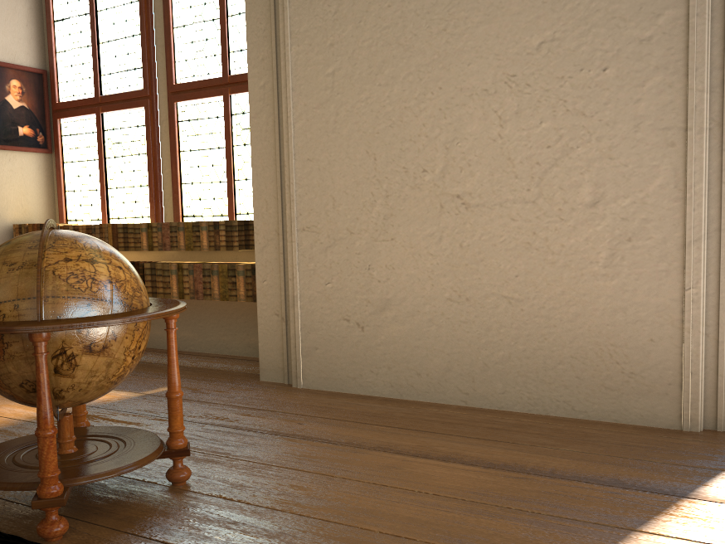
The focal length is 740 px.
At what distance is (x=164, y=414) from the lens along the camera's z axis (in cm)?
547

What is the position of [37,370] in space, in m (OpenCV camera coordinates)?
(-1.42, 0.43, 3.22)

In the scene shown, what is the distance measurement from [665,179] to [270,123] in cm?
323

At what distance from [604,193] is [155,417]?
353cm

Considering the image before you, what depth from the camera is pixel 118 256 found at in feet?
12.2

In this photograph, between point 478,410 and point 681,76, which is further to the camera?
point 478,410

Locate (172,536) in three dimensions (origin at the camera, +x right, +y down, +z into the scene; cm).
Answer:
(-85, 119, 328)

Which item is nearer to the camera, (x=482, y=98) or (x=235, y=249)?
(x=482, y=98)

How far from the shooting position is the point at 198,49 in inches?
308

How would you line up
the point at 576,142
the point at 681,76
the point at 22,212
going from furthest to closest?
the point at 22,212 → the point at 576,142 → the point at 681,76

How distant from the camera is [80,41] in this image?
28.6 ft

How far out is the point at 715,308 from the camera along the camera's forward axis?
463cm

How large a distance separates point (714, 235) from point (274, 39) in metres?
3.76

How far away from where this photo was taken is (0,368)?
338cm

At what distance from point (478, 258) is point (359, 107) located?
152cm

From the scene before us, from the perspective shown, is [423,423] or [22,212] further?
[22,212]

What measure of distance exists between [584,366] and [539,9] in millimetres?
2434

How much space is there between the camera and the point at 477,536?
320 cm

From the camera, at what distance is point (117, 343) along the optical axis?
354 cm

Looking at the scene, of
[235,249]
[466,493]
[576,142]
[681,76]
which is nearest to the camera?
[466,493]

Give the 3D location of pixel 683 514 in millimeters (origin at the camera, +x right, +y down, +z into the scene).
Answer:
(1485, 1124, 3361)

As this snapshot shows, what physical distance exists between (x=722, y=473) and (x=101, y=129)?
7.31 metres

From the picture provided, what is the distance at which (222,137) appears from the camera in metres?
7.73
